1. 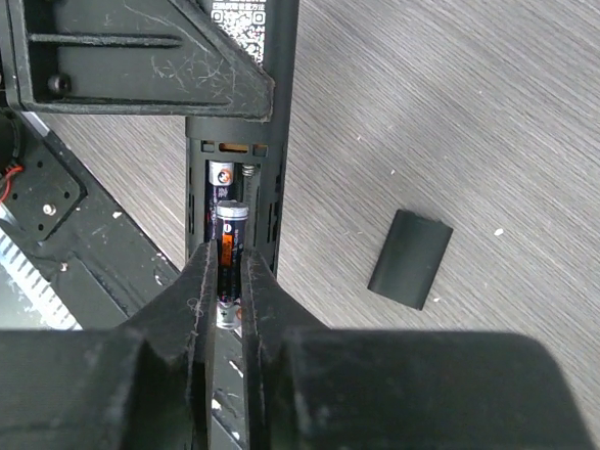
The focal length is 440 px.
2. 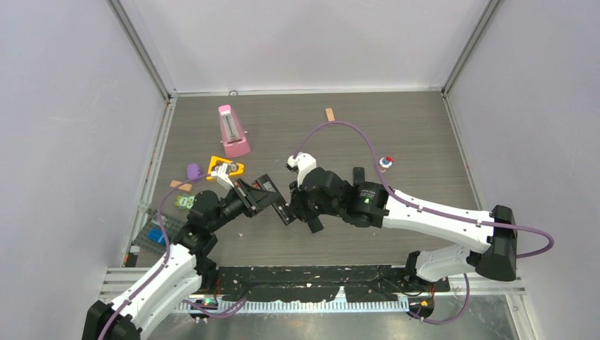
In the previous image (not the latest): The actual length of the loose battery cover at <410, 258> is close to 62 millimeters.
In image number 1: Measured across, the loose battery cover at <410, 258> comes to 39 millimeters.
